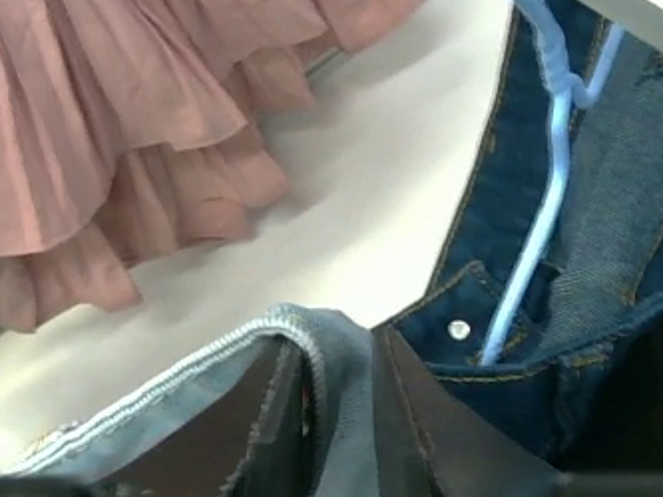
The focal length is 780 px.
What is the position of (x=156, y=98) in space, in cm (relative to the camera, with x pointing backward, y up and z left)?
(-48.1, 9.3, 10.8)

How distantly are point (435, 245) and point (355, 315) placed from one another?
0.291ft

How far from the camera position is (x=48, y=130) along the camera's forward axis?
17.13 inches

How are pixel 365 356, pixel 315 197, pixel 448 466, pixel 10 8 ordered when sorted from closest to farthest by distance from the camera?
pixel 448 466 → pixel 365 356 → pixel 10 8 → pixel 315 197

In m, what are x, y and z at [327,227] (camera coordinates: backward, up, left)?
(-0.671, 0.018, 0.003)

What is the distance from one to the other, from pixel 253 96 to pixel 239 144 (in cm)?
7.0

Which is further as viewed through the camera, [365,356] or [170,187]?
[170,187]

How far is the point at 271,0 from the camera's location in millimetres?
517

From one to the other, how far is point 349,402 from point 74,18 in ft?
1.17

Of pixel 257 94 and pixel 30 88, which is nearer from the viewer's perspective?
pixel 30 88

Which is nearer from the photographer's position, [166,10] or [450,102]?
[166,10]

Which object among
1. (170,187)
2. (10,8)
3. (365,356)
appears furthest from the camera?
(170,187)

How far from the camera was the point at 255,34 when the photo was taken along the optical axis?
542 millimetres

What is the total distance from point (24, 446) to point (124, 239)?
19.7cm

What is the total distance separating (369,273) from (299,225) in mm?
78

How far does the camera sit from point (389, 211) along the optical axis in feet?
2.20

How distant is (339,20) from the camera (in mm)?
606

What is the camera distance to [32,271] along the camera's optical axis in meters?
0.50

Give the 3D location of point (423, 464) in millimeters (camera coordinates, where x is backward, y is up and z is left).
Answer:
(-83, -23, -10)

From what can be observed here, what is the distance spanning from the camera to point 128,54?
45.4 cm

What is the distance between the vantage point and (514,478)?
77mm

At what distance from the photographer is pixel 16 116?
0.42m

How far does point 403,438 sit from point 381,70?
2.239 feet
